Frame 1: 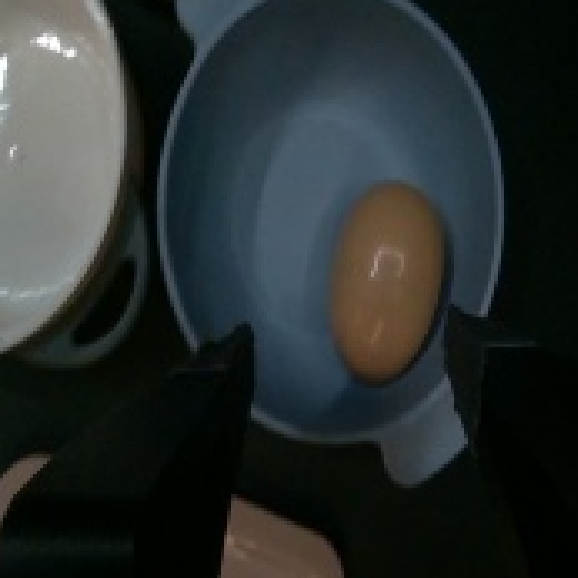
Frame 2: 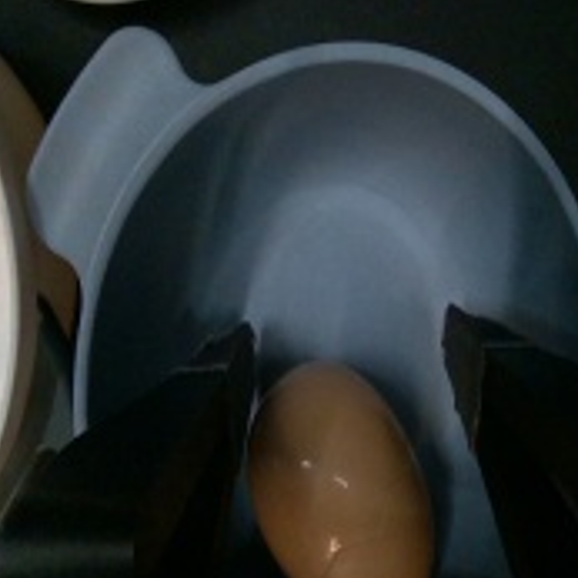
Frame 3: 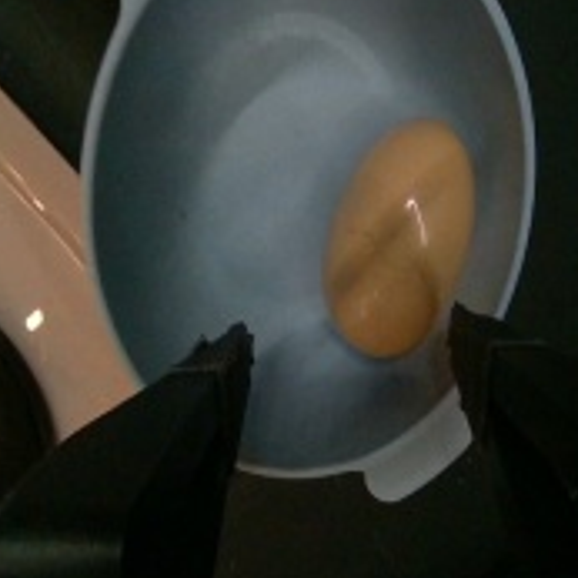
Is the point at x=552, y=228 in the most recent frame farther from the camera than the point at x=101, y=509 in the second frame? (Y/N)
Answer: Y
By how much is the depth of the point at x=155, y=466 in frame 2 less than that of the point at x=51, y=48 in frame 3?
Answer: 9 cm
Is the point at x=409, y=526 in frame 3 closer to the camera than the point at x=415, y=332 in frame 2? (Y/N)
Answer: N
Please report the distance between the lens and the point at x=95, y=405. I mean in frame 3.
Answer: 20 cm
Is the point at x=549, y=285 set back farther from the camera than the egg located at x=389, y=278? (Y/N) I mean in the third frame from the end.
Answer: Y
